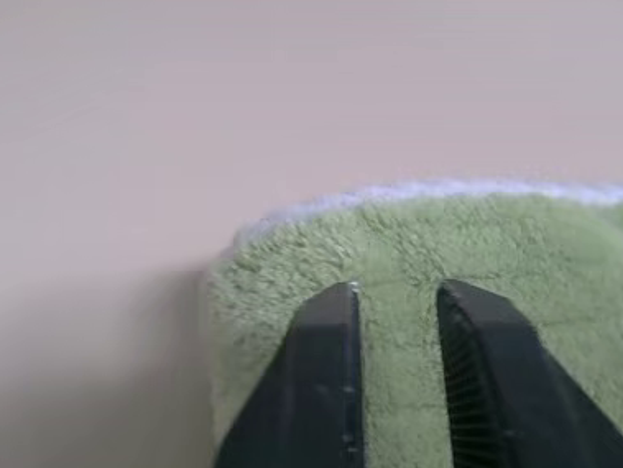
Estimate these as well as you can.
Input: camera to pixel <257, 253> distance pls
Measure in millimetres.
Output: Close to 149 millimetres.
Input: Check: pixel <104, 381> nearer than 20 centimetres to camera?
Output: Yes
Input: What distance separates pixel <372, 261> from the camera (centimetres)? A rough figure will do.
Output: Roughly 15 centimetres from the viewpoint.
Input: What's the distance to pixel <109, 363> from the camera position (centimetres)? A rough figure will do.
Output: Looks like 15 centimetres.
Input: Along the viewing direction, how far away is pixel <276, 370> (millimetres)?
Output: 72 millimetres, roughly.
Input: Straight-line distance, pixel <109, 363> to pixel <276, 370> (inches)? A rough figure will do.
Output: It's about 4 inches.
